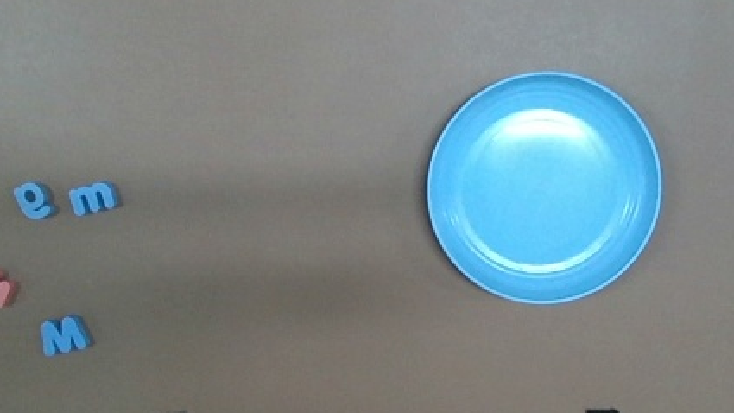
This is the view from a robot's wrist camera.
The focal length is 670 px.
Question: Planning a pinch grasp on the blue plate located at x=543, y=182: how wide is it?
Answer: 19.9 centimeters

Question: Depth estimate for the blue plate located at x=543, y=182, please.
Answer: 58.4 centimeters

